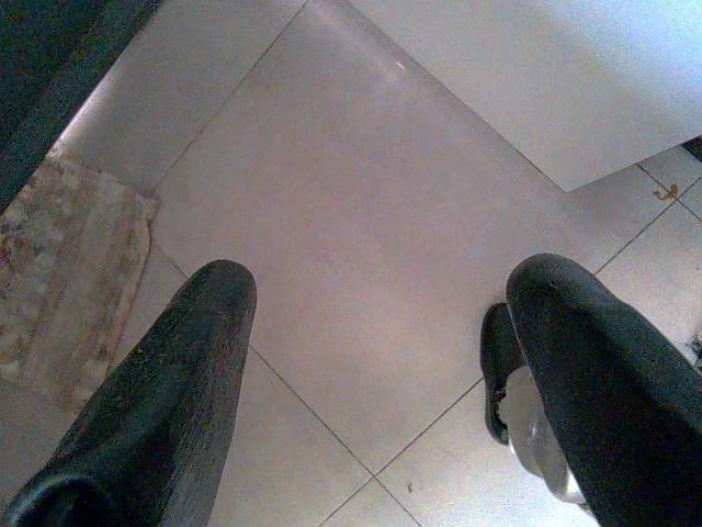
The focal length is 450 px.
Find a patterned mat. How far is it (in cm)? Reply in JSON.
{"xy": [66, 275], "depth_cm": 71.1}
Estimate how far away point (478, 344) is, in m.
0.633
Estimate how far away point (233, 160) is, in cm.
69.2
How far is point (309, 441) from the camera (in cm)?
67.5
